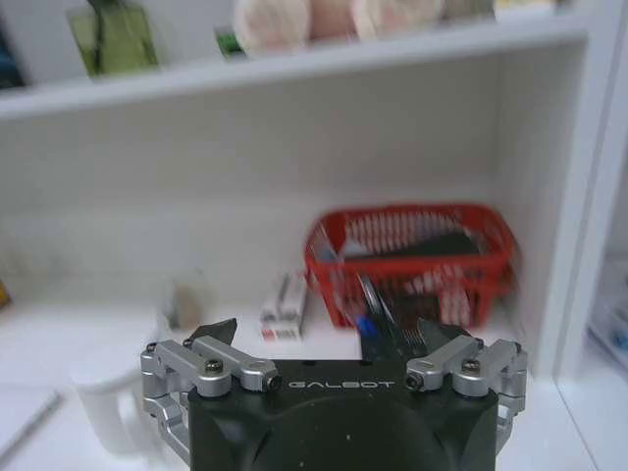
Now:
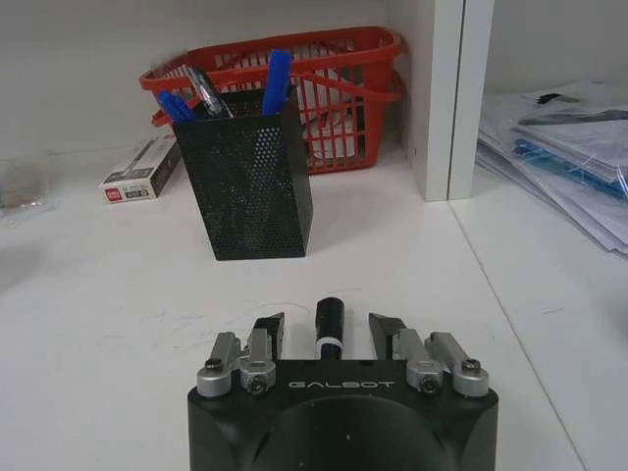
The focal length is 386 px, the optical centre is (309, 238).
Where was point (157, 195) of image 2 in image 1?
[302, 339]
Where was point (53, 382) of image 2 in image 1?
out of view
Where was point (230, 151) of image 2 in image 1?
[399, 357]
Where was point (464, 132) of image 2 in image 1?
[573, 338]
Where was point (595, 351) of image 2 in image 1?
out of view
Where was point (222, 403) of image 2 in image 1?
on the gripper
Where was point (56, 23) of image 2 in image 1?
[226, 184]
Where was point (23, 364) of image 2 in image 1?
out of view
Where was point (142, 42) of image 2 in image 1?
[288, 200]
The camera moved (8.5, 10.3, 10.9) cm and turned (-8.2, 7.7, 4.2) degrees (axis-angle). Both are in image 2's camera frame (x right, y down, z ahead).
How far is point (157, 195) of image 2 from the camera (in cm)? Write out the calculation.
In image 1: (302, 339)
Lens distortion: small
With the camera's turn undone = (302, 339) rotated by (8.2, -7.7, -4.2) degrees = (256, 285)
Disparity in x = 256 - 157 = 99 px
Pixels from centre = 256 - 309 = -53 px
Depth = (focal length * move right - pixels from centre * move ahead) / disparity = (386 * 8.5 - (-53) * 10.9) / 99 = (3281 - (-577.7)) / 99 = 3858.7 / 99 = 39.0 cm
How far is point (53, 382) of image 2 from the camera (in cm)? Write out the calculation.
In image 1: out of view, so can't triangulate
Depth: about 21.4 cm
